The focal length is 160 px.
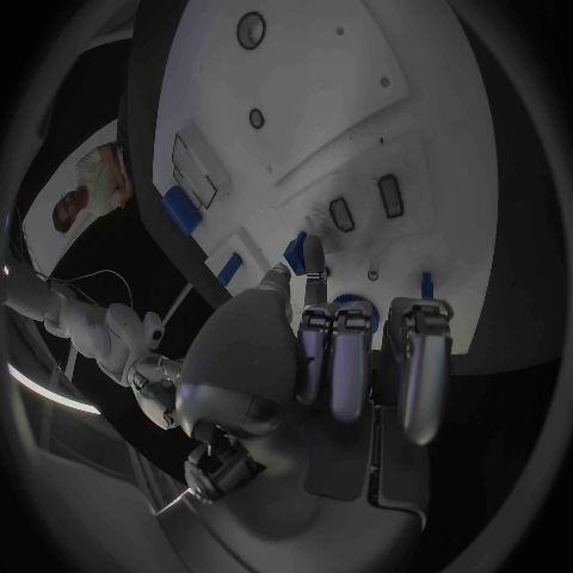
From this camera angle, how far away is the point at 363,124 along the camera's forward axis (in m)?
0.073

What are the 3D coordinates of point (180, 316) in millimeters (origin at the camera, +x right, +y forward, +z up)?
(-1053, 1373, -230)

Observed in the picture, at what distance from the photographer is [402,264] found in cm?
11.8

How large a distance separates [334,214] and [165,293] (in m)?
1.605

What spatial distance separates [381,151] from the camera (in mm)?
72

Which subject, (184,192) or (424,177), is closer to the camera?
(424,177)

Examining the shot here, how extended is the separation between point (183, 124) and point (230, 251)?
0.145m

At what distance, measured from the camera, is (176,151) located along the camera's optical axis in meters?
0.124

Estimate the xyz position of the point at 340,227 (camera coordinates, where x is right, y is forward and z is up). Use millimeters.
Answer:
(40, 120, 38)

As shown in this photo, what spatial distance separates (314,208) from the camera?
0.397ft

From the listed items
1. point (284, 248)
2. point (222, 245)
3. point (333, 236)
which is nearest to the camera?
point (333, 236)

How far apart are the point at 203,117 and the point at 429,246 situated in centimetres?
21.7

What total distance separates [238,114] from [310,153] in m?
0.063

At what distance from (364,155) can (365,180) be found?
0.013m

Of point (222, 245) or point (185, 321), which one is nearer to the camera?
point (222, 245)

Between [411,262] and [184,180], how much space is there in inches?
9.94

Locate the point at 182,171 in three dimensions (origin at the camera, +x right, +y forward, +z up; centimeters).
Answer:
(-12.3, 14.6, 10.7)

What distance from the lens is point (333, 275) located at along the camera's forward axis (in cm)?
17.3

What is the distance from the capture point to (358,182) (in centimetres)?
9.1

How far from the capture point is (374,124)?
6.9 centimetres

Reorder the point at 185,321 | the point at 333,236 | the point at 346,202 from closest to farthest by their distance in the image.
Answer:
the point at 346,202 → the point at 333,236 → the point at 185,321

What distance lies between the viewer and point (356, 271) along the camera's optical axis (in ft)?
0.502

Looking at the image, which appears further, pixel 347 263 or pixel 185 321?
pixel 185 321
